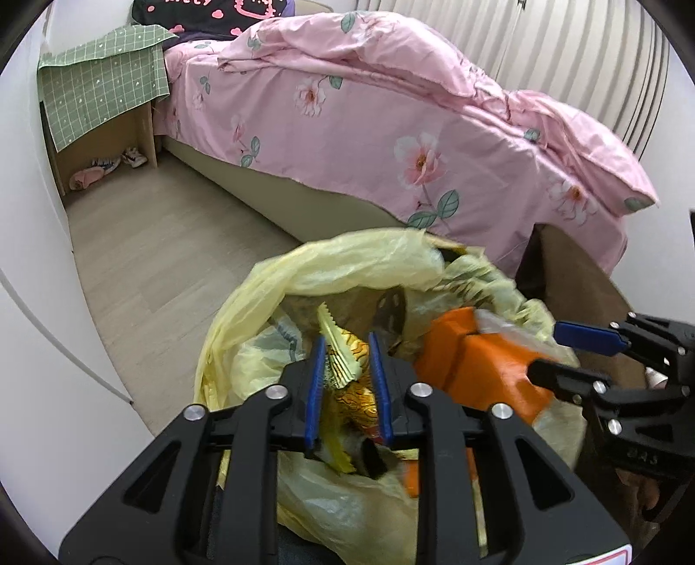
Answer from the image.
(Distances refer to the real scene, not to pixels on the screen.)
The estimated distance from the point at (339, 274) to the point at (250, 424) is 7.9 cm.
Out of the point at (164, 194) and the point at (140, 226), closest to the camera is the point at (140, 226).
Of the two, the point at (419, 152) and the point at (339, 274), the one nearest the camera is the point at (339, 274).
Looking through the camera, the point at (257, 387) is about 10.1 cm away.
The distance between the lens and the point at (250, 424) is 6.2 cm.
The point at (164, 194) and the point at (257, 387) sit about 120.5 cm from each other.
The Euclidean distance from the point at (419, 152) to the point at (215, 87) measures 74.1 cm.
